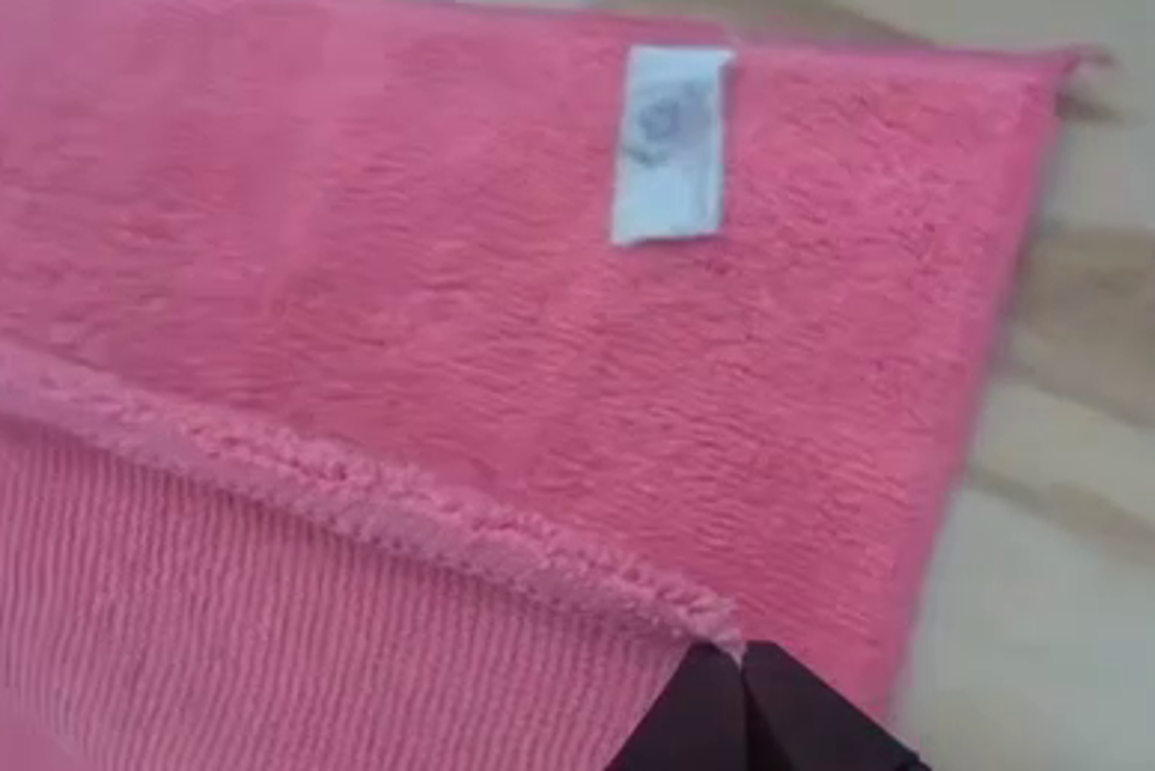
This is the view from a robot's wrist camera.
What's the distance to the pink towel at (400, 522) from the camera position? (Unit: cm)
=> 15.9 cm.
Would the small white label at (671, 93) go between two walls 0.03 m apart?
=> Yes.
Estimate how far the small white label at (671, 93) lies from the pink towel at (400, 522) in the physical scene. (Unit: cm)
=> 9.5 cm.
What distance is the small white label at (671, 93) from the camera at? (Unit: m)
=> 0.181 m.
